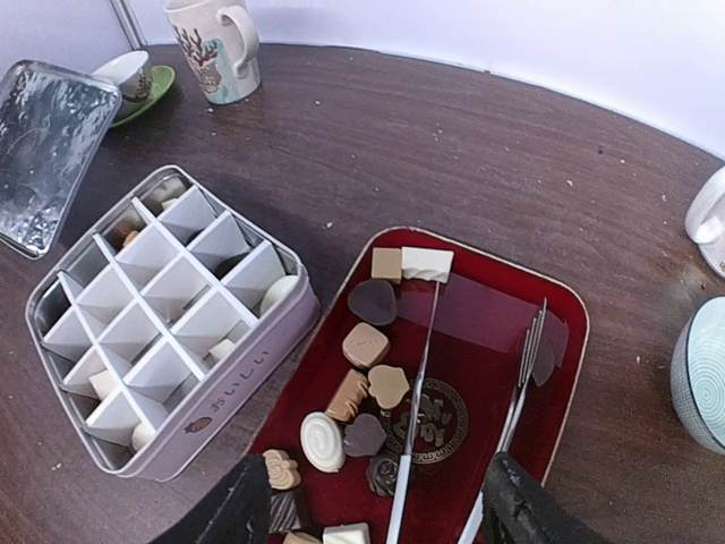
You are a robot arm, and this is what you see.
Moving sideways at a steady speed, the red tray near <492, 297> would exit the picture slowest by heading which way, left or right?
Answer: left
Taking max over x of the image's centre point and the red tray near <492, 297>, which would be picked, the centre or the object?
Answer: the object
